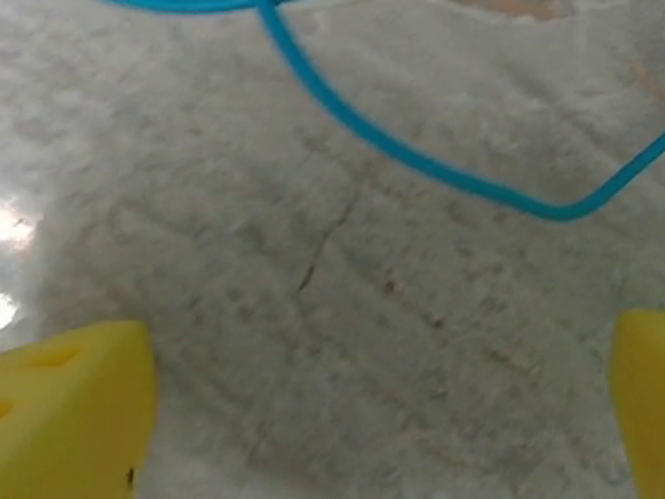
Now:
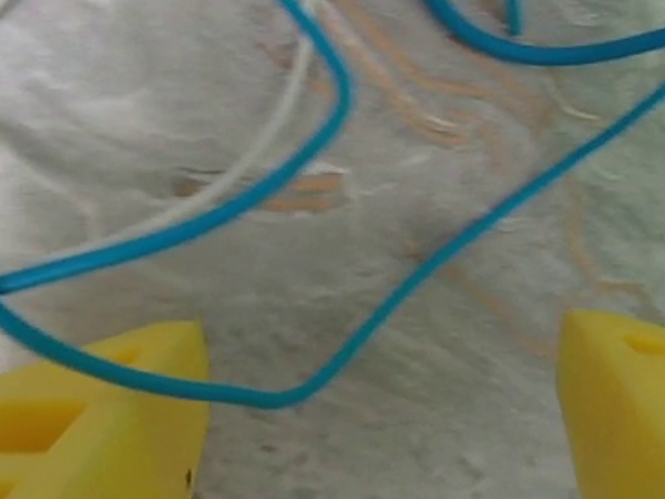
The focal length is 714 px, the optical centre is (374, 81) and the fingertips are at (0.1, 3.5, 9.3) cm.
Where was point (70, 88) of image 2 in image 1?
out of view
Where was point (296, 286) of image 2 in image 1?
[511, 94]
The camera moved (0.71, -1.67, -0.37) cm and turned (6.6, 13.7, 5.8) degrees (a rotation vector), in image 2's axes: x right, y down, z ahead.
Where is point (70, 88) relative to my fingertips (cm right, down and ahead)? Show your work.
Same point in image 1: out of view, so can't triangulate
Depth by eye ≈ 9.2 cm
Right of the camera = (x - centre x) * depth / focal length = (70 - 374) * 9.2 / 714 = -3.9 cm
Down from the camera = (y - centre y) * depth / focal length = (88 - 81) * 9.2 / 714 = 0.1 cm
Offset = (right, down, depth) - fingertips = (-3.9, 0.1, 9.2) - (0.1, 3.5, 9.3) = (-4.0, -3.4, -0.1) cm
Would closing now pinch that exact spot? no
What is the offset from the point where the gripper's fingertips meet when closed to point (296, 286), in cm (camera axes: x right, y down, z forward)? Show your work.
Same point in image 1: (511, 94)
Lens distortion: small
Without the rotation = (511, 94) rotated by (-6.6, -13.7, -5.8) degrees = (344, 171)
Parallax in y = 171 - 286 = -115 px
Pixels from centre = 171 - 81 = 90 px
Depth = (focal length * move down - pixels from centre * move ahead) / parallax = (714 * (-1.67) - 90 * (-0.37)) / (-115) = (-1192.38 - (-33.3)) / (-115) = -1159.08 / (-115) = 10.1 cm
Right of the camera = (x - centre x) * depth / focal length = (296 - 374) * 10.1 / 714 = -1.1 cm
Down from the camera = (y - centre y) * depth / focal length = (286 - 81) * 10.1 / 714 = 2.9 cm
Offset = (right, down, depth) - fingertips = (-1.1, 2.9, 10.1) - (0.1, 3.5, 9.3) = (-1.2, -0.6, 0.8) cm
Would closing now pinch that exact spot? maybe
